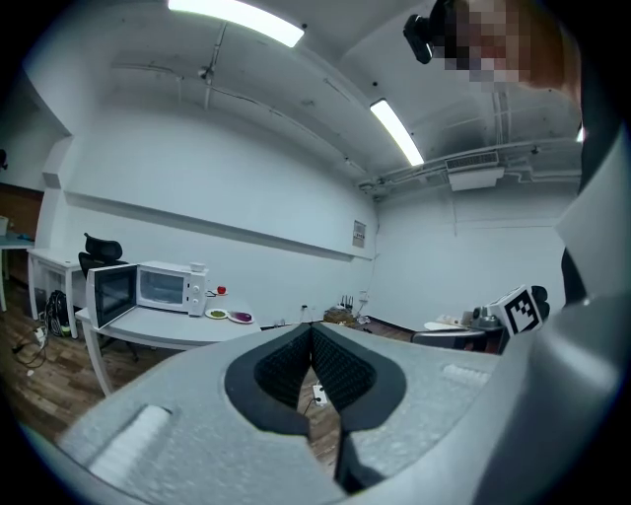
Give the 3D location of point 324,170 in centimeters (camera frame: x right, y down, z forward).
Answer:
(24.1, -148.7, 260.7)

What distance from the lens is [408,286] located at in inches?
106.84

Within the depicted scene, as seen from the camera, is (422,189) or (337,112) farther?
(422,189)

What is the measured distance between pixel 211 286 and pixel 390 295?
10.914 ft

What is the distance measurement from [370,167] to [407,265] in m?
2.185

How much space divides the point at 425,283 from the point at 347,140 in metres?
3.008

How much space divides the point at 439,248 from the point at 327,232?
2.201 metres

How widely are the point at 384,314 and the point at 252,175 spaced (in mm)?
3639

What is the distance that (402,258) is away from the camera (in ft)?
9.667

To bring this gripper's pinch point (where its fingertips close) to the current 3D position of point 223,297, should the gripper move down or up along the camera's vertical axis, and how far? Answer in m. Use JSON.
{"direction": "down", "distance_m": 0.380}

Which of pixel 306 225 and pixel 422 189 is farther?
pixel 422 189

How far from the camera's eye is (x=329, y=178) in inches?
105.47

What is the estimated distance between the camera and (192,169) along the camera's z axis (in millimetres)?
1405

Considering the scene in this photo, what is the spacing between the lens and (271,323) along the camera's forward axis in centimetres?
219.7

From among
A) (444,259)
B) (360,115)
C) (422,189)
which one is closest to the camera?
(360,115)

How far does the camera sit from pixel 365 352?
6.3cm

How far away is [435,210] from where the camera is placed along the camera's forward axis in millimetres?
2515

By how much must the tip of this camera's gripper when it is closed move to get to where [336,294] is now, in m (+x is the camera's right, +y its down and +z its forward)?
(0.499, 0.877, 2.874)

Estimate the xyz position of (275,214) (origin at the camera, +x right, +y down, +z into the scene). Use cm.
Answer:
(-52.1, -49.9, 207.6)

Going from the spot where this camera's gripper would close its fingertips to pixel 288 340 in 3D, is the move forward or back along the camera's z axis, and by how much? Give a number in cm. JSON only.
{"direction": "back", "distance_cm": 2.3}

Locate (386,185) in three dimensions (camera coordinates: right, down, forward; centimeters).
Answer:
(161.5, -137.0, 288.8)

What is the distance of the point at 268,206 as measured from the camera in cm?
201.3

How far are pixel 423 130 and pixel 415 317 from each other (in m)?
3.301

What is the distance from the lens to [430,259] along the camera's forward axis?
2473 mm

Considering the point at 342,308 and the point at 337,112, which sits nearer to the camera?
the point at 337,112

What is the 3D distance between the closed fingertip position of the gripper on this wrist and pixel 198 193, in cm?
205.8

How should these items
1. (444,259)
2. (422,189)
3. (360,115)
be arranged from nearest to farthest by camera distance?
(360,115) < (444,259) < (422,189)
